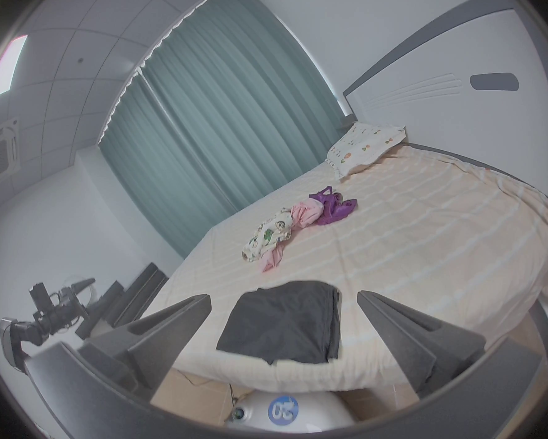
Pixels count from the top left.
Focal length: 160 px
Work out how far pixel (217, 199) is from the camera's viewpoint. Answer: around 206.7 centimetres
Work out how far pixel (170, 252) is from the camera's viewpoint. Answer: around 257.2 centimetres
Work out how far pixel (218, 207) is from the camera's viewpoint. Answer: around 212.9 centimetres
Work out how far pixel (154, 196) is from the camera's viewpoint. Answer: around 217.9 centimetres
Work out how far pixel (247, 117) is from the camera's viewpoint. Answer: around 154.4 centimetres
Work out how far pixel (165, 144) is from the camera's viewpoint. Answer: around 176.2 centimetres
